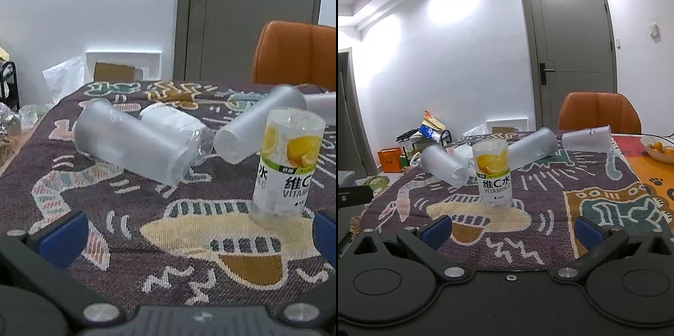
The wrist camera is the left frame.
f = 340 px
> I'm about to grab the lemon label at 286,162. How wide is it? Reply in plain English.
The lemon label at 286,162: about 5.7 centimeters.
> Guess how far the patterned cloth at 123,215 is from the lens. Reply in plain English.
The camera is 36.9 centimeters from the patterned cloth at 123,215.
